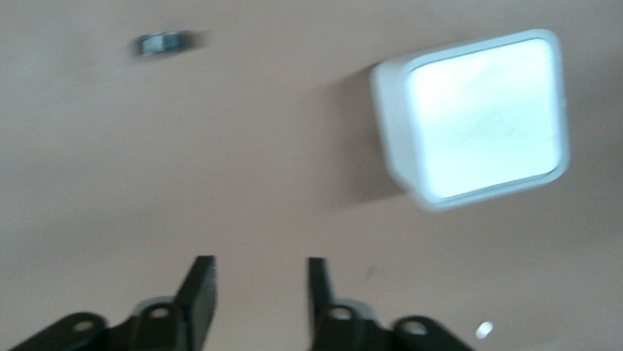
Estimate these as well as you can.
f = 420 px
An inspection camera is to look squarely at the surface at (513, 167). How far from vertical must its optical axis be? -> 1 degree.
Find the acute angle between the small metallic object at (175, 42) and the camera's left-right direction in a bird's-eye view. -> 4 degrees.
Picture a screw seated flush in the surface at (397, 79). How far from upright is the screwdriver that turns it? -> 88 degrees.
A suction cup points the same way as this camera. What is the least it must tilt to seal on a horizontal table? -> 17 degrees.
